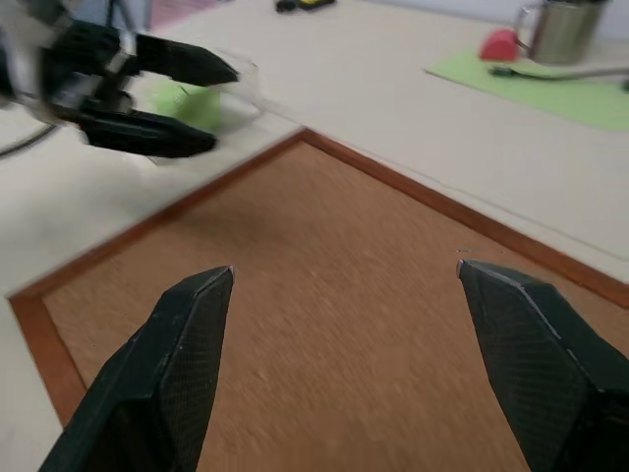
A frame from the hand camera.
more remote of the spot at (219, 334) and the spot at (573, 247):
the spot at (573, 247)
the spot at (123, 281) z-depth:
275 mm
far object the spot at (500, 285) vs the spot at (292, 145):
the spot at (292, 145)
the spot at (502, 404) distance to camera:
81 mm
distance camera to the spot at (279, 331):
238 mm
